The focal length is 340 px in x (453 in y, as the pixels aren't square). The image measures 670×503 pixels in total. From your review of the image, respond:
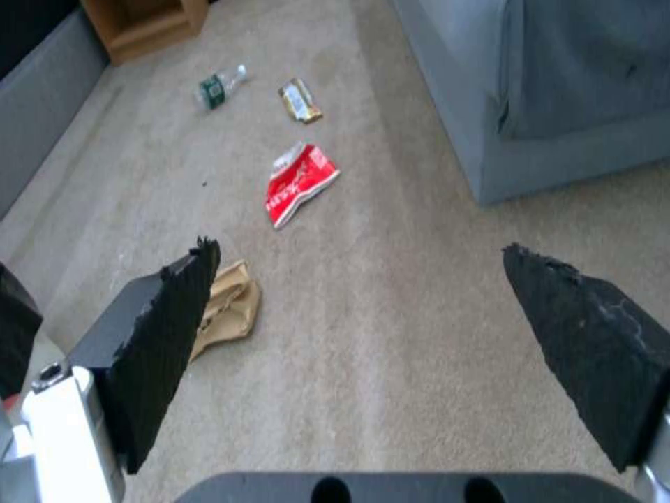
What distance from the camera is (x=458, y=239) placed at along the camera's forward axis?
566mm

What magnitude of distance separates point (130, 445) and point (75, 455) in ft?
0.055

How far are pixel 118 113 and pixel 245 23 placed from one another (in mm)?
567

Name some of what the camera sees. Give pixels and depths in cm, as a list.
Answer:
- paper bag (227,308): 55.1 cm

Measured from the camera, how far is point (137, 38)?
146.6 centimetres

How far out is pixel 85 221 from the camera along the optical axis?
87.7 cm

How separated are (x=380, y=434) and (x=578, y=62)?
40.2 centimetres

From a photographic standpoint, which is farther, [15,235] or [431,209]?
[15,235]

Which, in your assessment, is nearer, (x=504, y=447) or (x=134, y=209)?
(x=504, y=447)

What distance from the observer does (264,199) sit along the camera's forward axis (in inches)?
29.52

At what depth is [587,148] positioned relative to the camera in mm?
518

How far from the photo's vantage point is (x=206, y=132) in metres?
0.982

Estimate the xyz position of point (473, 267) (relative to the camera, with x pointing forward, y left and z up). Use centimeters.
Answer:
(53.0, -21.5, -1.7)

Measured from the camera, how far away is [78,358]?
0.229 feet

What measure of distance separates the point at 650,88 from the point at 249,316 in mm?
583

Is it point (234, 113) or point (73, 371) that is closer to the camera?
point (73, 371)

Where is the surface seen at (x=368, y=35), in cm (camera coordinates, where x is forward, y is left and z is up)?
(106.6, -10.4, 51.3)

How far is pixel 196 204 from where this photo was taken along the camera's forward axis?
80.2 cm
